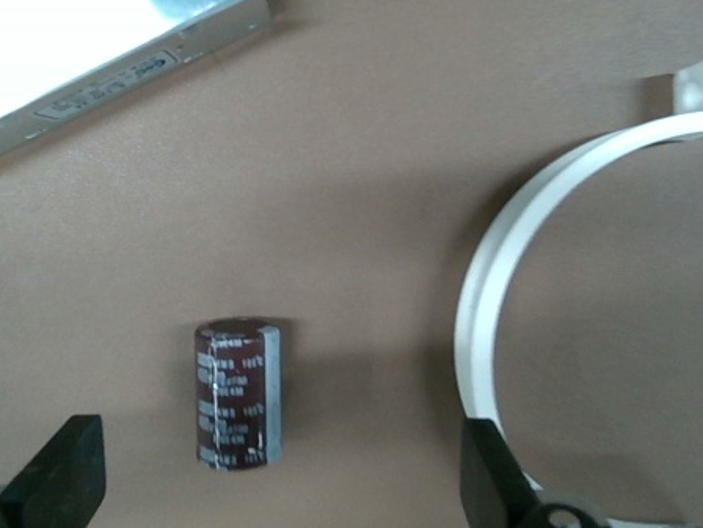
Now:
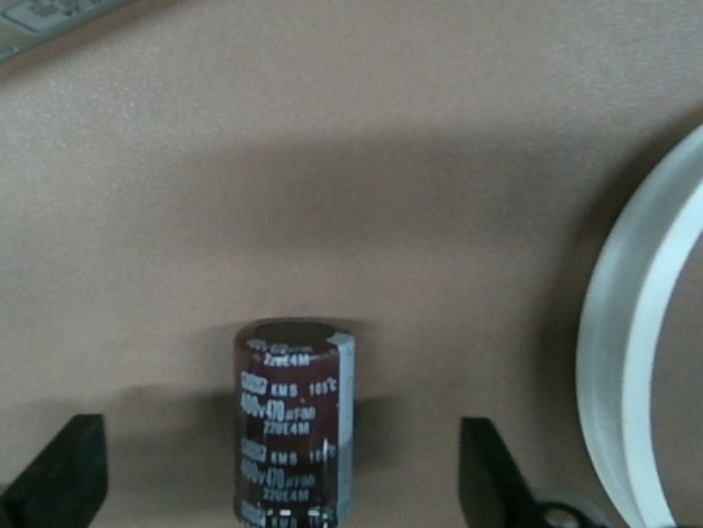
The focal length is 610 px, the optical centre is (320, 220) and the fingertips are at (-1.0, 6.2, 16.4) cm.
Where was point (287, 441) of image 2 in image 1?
[228, 400]
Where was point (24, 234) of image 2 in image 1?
[50, 259]
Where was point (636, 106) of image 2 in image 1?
[492, 156]
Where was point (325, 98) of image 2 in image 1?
[262, 157]
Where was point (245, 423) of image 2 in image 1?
[201, 389]
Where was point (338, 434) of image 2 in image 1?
[265, 396]
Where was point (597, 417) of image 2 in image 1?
[465, 386]
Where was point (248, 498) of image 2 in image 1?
[204, 443]
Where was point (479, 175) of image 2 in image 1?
[377, 209]
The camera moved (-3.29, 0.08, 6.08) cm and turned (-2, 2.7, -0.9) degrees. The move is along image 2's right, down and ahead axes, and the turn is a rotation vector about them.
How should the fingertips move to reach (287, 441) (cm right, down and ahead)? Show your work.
In image 1: (228, 400)
Lens distortion: small
With the camera's turn undone = (228, 400) rotated by (2, -2.7, 0.9) degrees = (197, 377)
Disparity in x = 197 - 287 = -90 px
Pixels from centre = 197 - 320 = -123 px
Depth = (focal length * move right - pixels from centre * move ahead) / disparity = (610 * (-3.29) - (-123) * 6.08) / (-90) = (-2006.9 - (-747.84)) / (-90) = -1259.06 / (-90) = 14.0 cm
Right of the camera = (x - centre x) * depth / focal length = (287 - 320) * 14.0 / 610 = -0.8 cm
Down from the camera = (y - centre y) * depth / focal length = (441 - 220) * 14.0 / 610 = 5.1 cm
From the fingertips = (right, down, depth) - fingertips = (-0.8, 5.1, 14.0) - (-1.0, 6.2, 16.4) = (0.2, -1.1, -2.4) cm
Between the fingers? maybe
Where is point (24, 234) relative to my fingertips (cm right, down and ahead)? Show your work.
In image 1: (50, 259)
Lens distortion: small
With the camera's turn undone = (50, 259) rotated by (2, -2.7, 0.9) degrees = (15, 234)
Disparity in x = 15 - 24 = -9 px, too small to triangulate
Estimated depth: about 16.0 cm
Right of the camera = (x - centre x) * depth / focal length = (24 - 320) * 16.0 / 610 = -7.8 cm
Down from the camera = (y - centre y) * depth / focal length = (234 - 220) * 16.0 / 610 = 0.4 cm
From the fingertips = (right, down, depth) - fingertips = (-7.8, 0.4, 16.0) - (-1.0, 6.2, 16.4) = (-6.8, -5.8, -0.4) cm
Between the fingers? no
